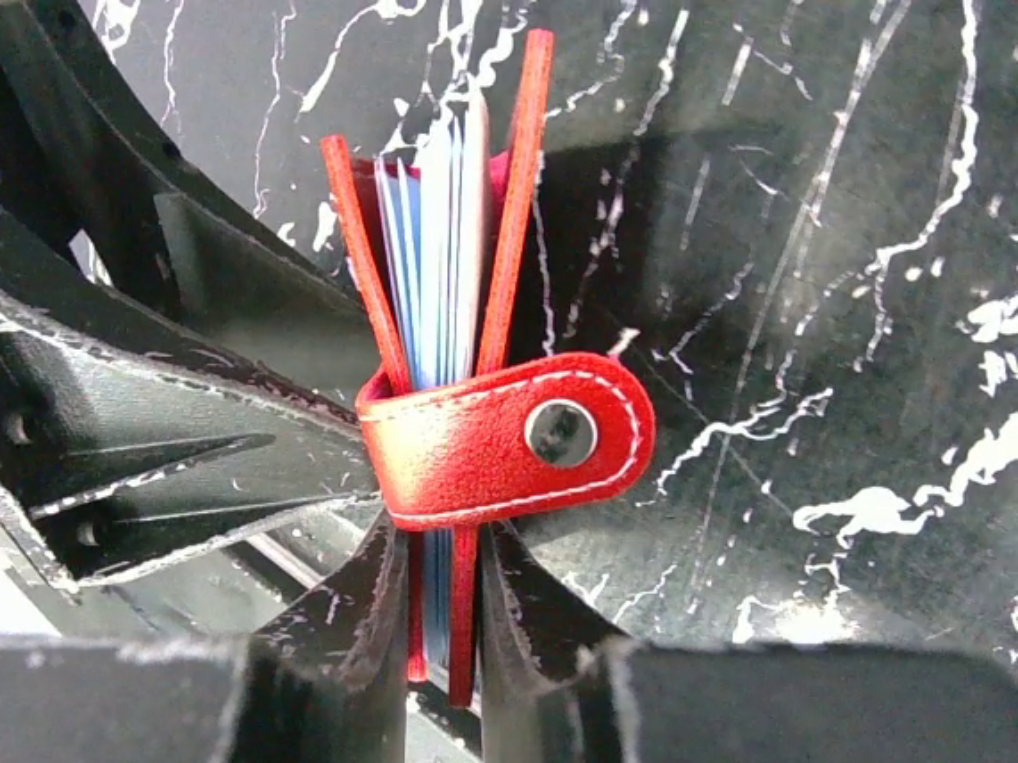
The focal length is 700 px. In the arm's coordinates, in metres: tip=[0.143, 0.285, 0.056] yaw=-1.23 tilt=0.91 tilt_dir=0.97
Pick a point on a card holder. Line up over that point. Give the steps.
Card holder: at (544, 435)
Spot straight below the gripper: (545, 487)
Gap right in the image ≈ 0.037 m
Gap up in the image ≈ 0.026 m
Image right, in the arm's axes = (cos(yaw), sin(yaw)) = (cos(-1.23), sin(-1.23)) = (0.334, -0.942)
Image up, in the arm's axes = (-sin(yaw), cos(yaw)) = (0.942, 0.334)
Move = gap right × image right + gap up × image up = 0.037 × (0.334, -0.942) + 0.026 × (0.942, 0.334) = (0.037, -0.026) m
Goal = tip + move = (0.143, 0.285) + (0.037, -0.026) = (0.180, 0.259) m
Distance to move = √(0.037² + (-0.026)²) = 0.045 m
Already lined up (within 0.02 m)? 0.045 ≥ 0.02, so no
